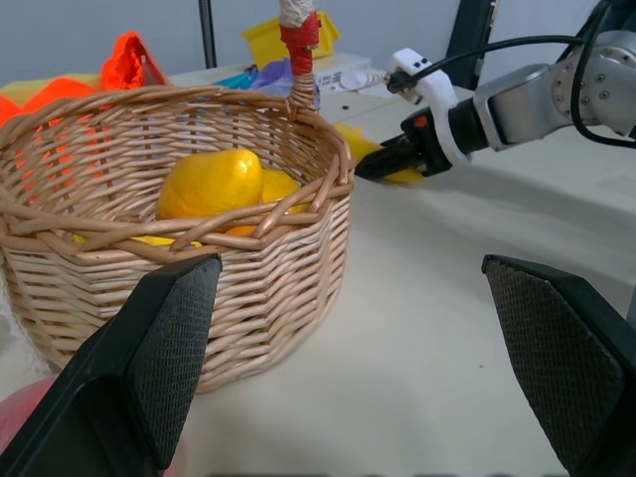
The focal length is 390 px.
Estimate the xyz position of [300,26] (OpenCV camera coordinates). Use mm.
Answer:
(-10, -125, 227)

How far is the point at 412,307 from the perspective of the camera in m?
0.254

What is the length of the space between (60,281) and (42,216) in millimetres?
27

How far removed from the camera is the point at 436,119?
34.6cm

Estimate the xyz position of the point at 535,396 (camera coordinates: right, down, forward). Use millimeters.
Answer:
(45, 33, 81)

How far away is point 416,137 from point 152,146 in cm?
22.9

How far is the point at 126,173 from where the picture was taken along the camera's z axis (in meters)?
0.290

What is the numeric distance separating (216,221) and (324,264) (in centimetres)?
7.6

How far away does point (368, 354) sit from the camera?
22.3 centimetres

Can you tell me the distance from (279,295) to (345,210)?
0.057 m

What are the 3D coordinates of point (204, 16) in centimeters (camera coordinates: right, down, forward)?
(-26.8, -52.7, 91.4)

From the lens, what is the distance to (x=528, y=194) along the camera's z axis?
15.61 inches

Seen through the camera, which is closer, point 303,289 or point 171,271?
point 171,271

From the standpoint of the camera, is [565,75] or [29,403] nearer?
[29,403]

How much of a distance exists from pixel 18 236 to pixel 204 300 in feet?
0.339

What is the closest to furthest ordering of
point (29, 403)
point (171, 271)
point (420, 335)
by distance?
point (171, 271) < point (29, 403) < point (420, 335)

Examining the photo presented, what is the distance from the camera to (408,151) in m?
0.374

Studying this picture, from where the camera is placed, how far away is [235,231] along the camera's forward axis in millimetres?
159

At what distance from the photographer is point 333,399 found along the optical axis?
0.198 m

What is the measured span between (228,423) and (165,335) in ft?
0.448

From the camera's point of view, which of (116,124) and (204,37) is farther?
(204,37)

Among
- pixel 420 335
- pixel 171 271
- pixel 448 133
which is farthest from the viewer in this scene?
pixel 448 133

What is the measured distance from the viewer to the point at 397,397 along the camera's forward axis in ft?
0.659
